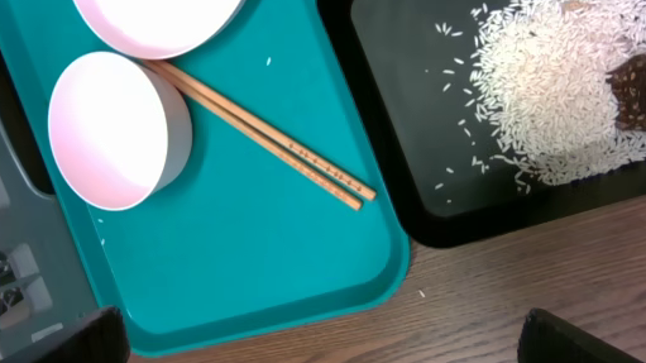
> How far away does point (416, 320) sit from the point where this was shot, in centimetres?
30.1 cm
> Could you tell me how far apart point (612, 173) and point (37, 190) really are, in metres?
0.455 m
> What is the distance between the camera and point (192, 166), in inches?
13.5 in
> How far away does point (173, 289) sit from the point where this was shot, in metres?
0.371 m
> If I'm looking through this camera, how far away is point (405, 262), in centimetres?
27.9 cm
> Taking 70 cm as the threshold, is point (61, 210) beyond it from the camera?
No
